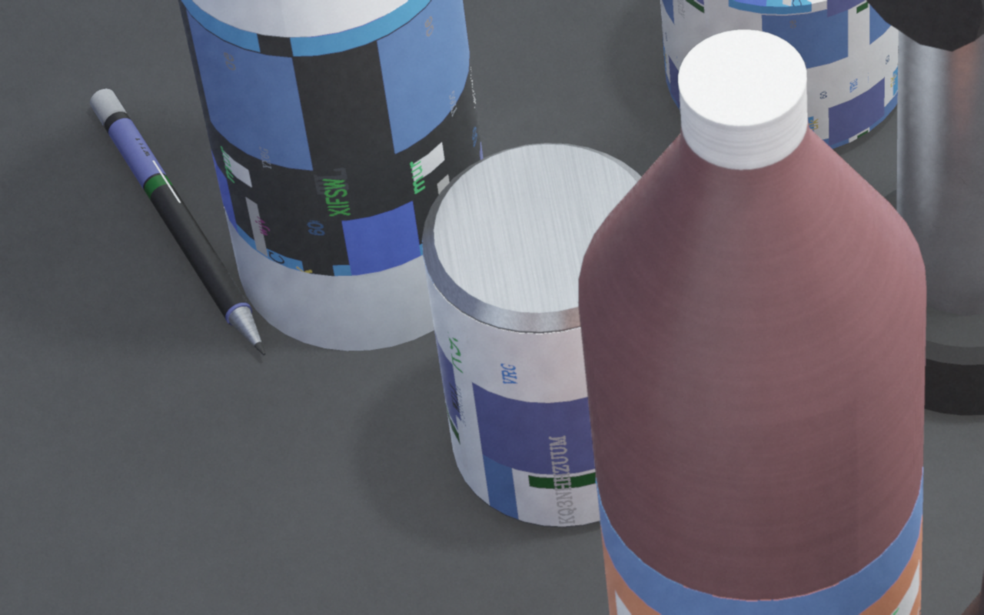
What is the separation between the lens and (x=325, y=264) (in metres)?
1.160

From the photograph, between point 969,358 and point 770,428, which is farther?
point 969,358

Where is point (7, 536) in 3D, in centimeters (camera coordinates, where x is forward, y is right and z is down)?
(116.0, -15.7, 7.4)

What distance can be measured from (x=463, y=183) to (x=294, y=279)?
0.333ft

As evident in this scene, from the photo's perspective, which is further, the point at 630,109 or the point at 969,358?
the point at 630,109

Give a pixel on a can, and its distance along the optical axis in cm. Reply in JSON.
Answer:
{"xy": [520, 324], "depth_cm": 106.0}

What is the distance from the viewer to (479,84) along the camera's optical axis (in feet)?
4.151

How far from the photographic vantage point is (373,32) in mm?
1080

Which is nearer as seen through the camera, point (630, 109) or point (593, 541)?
point (593, 541)

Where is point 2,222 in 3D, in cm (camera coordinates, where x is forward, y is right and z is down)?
(124.4, -17.0, -3.0)

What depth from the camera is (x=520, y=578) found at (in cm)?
113.3

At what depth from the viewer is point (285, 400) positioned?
1185 mm

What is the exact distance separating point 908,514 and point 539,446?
0.187 m

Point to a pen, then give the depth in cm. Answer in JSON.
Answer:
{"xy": [176, 215], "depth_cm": 122.7}

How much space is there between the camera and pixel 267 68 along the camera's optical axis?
1.088m

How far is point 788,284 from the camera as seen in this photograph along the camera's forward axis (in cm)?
86.1

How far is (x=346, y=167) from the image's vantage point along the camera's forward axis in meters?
1.122

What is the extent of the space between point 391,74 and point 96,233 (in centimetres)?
18.2

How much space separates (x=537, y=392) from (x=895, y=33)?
0.210 meters
